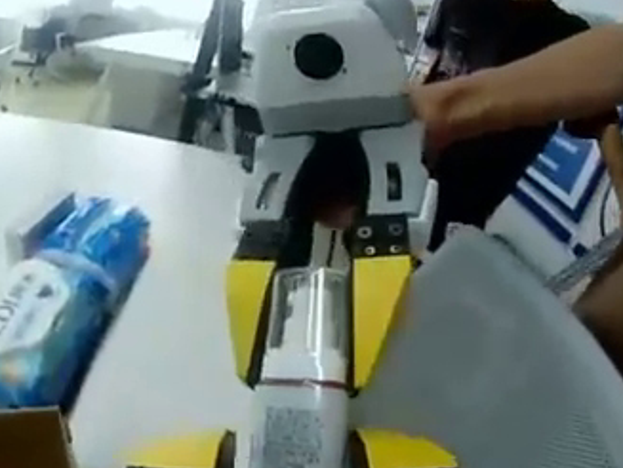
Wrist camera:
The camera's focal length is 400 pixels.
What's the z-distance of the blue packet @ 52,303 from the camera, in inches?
10.6 in.
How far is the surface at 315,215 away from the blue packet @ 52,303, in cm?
22.6 cm.
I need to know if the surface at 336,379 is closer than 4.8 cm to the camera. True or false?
False.
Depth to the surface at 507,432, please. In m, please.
0.250 m.
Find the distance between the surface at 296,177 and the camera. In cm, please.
18.7 cm.
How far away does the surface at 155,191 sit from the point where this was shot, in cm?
62.1 cm.
